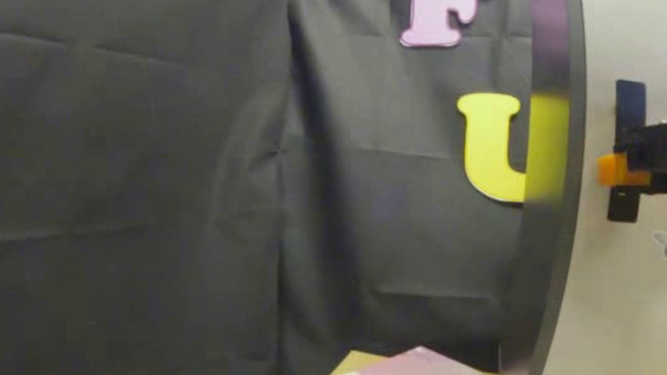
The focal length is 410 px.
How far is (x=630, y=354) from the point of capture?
349 millimetres

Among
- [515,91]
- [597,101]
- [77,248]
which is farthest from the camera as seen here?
[515,91]

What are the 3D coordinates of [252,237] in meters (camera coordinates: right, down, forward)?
(-0.229, 0.159, 1.122)

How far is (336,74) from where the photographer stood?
1202 millimetres

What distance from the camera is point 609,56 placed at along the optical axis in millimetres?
337

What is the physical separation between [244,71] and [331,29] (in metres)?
0.340

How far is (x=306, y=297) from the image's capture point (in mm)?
1187

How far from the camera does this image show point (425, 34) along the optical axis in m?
1.165

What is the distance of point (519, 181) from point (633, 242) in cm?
72.1

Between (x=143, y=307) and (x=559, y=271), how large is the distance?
0.878m

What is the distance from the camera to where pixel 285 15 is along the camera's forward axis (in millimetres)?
1259

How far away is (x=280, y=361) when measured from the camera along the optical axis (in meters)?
1.198

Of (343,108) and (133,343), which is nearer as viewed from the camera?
(133,343)

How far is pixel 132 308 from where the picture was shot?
2.736ft

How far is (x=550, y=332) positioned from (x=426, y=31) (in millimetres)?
1082

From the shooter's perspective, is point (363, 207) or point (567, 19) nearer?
point (567, 19)

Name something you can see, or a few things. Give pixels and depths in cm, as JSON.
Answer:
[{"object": "handle", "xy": [630, 107], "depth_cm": 31.1}, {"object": "door", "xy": [649, 289], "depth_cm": 33.9}]

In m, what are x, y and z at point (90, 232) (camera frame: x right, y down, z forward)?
(-0.523, 0.106, 0.754)
